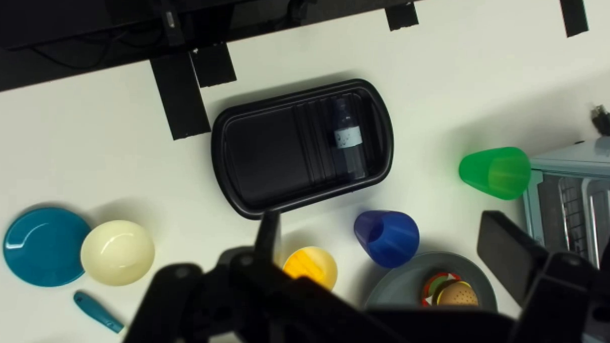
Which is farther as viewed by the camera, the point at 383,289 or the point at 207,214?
the point at 383,289

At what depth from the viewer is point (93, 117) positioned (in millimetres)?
460

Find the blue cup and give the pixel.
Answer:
[392,240]

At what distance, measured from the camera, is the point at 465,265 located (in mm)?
587

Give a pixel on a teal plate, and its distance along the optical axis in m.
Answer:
[44,247], 0.453 m

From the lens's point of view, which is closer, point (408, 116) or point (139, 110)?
point (139, 110)

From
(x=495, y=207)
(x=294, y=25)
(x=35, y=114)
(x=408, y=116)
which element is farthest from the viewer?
(x=495, y=207)

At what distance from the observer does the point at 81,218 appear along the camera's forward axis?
18.28 inches

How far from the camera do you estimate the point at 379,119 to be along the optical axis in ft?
1.739

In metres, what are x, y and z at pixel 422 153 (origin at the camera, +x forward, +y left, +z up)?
(0.581, -0.186, 0.029)

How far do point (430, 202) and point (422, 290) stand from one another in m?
0.144

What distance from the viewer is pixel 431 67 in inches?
22.45

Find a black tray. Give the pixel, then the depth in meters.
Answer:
(265, 154), 0.516 meters

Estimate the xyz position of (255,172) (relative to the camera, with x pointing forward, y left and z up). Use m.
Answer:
(0.514, 0.069, -0.001)

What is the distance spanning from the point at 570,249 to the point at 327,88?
43.9cm

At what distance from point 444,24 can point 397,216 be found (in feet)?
1.017

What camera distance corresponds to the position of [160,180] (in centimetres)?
48.6

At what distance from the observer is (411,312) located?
0.094 meters

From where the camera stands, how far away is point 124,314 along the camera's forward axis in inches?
19.20

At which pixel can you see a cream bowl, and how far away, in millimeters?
(118, 252), 468 millimeters

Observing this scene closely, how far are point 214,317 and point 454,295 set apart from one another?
504mm
